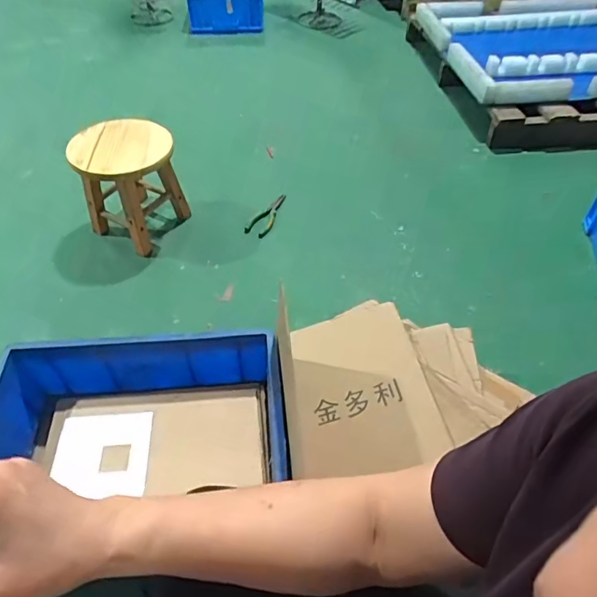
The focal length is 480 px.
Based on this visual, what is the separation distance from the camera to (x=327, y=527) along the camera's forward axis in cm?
37.0

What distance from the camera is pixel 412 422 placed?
0.895 metres

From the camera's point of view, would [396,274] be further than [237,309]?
No

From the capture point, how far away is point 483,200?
4.995 ft

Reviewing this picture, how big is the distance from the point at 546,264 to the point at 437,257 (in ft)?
1.136

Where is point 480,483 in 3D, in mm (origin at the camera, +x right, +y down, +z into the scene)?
(118, 119, 313)

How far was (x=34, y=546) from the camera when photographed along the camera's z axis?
286 millimetres

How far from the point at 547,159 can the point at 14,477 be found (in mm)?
1734

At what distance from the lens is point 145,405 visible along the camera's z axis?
0.926 metres

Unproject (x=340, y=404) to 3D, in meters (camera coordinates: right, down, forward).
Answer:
(0.082, 0.207, 0.940)

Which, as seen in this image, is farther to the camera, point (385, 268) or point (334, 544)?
point (385, 268)

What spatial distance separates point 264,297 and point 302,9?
1.911m

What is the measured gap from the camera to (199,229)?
4.824ft

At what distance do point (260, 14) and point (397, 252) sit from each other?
165.6 cm

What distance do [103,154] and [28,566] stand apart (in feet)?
3.497

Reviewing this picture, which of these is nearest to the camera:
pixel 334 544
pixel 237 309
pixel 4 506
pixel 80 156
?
pixel 4 506

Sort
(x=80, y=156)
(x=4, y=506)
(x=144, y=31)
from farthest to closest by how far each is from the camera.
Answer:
(x=144, y=31) > (x=80, y=156) > (x=4, y=506)

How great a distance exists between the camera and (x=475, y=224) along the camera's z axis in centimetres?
147.4

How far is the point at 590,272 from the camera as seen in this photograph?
1.368 meters

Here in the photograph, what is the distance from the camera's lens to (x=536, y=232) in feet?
4.817

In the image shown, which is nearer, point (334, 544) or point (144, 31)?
point (334, 544)

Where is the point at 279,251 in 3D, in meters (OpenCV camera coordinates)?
(-0.057, -0.139, 1.425)

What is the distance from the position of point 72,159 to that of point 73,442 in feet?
2.205
